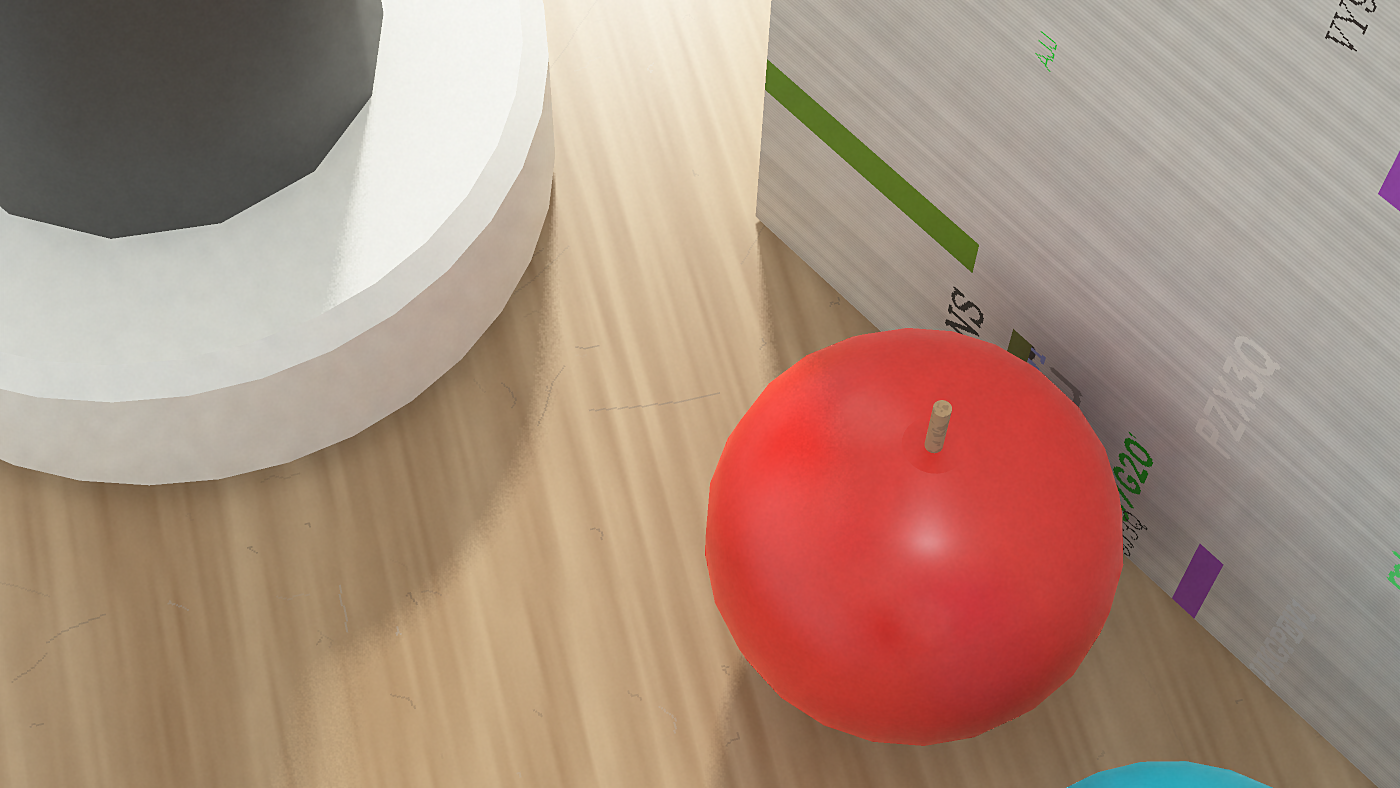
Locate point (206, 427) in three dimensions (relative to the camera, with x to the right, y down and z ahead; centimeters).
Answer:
(-7.5, 0.5, 33.1)

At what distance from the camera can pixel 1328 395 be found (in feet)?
0.904

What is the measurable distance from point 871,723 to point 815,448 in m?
0.040

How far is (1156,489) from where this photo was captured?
1.065 feet

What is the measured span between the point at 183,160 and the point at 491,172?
0.158ft

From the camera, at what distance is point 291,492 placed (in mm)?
349

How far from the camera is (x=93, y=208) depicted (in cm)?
32.4

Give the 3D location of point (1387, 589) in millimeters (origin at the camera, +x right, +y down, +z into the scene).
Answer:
(92, 26, 292)

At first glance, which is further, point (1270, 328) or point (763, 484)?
point (763, 484)

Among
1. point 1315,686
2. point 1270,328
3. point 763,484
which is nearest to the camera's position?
point 1270,328

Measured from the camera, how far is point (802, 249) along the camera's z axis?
369 millimetres

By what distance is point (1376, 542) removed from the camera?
0.287 m

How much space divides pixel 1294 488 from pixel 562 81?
0.158m

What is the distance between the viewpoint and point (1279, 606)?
1.041ft

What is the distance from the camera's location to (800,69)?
13.04 inches

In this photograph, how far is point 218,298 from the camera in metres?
0.325

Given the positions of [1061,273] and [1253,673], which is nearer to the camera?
[1061,273]

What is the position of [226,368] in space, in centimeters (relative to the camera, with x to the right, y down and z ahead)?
(-7.0, -0.4, 32.2)

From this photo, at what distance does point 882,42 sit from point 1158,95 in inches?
2.12

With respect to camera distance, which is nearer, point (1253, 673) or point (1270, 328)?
point (1270, 328)

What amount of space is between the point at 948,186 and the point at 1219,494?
59mm

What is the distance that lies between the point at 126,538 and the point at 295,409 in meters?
0.036

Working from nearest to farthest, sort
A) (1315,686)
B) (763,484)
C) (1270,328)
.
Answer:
(1270,328), (763,484), (1315,686)
